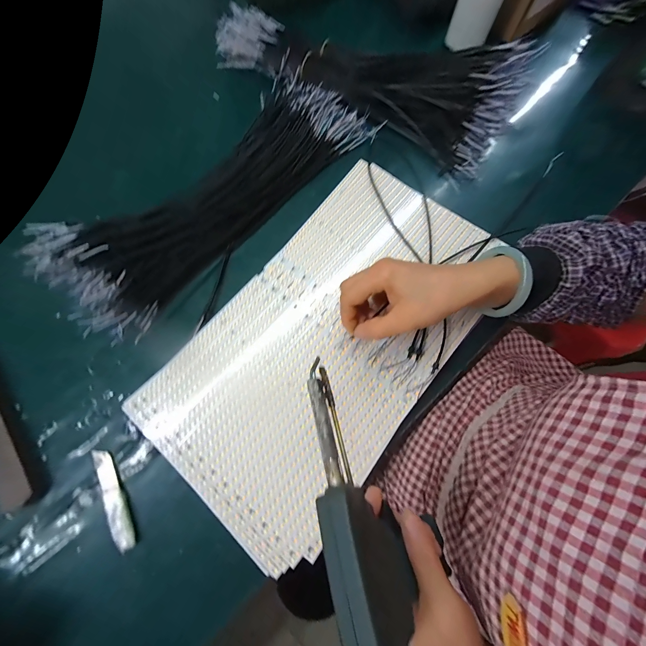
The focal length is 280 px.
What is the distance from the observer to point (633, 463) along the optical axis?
154 millimetres

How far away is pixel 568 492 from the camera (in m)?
0.17

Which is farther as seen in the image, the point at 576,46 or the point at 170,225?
the point at 576,46

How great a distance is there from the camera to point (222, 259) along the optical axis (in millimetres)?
377

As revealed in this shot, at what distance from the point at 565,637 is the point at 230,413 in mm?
284

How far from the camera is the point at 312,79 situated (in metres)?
0.45

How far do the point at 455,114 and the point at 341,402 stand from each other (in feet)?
1.41

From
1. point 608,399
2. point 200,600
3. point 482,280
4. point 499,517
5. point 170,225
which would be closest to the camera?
point 608,399

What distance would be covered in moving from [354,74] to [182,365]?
1.571 feet

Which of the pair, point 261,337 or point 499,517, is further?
point 261,337

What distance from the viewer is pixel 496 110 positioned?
0.39 metres

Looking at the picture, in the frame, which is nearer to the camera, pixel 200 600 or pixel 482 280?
pixel 482 280

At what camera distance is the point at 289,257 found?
0.35 m

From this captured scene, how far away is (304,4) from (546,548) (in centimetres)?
80.8

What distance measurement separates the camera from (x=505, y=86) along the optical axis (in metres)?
0.38

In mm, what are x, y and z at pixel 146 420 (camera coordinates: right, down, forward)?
(-187, 103, 297)

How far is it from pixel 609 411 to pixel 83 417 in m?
0.49

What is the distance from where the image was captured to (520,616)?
165 mm

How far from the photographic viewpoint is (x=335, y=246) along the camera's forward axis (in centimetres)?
35.7

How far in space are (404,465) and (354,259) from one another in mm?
274

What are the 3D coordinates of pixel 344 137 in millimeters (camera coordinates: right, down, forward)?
(33, -286, 431)

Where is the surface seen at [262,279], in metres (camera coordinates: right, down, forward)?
(-0.075, -0.054, 0.345)

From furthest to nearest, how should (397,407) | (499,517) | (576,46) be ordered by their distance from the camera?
(576,46), (397,407), (499,517)
